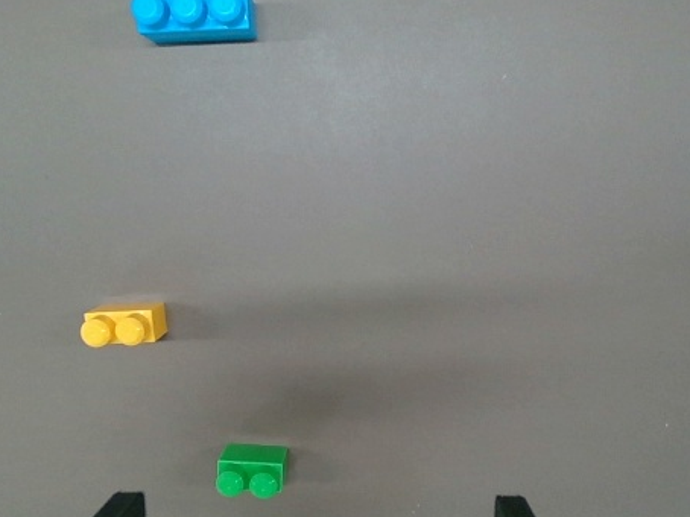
Estimate the real-world distance between the spot at (538,177) and the green brick at (250,469). Use centimeters. Roughly is fine. Looks like 39 cm.
I want to know how far the blue brick at (192,17) is from the spot at (640,117). Use centimeters. Roughly is fine. Somewhere around 41 cm.
What is the depth value of the spot at (96,256)? Use centimeters. Roughly is fine. The camera is 57 cm from the spot at (96,256).
Depth estimate for the spot at (538,177), please. Use centimeters. Roughly is fine. Depth: 55 cm.
What distance is there between the spot at (46,286) and the spot at (183,28)? Use centimeters. Roughly is fine. 28 cm or so.
quick q: the green brick at (250,469) under 30 cm from the cam? True or false? false
the depth at the blue brick at (192,17)? Use centimeters. Roughly is fine. Roughly 49 cm from the viewpoint.
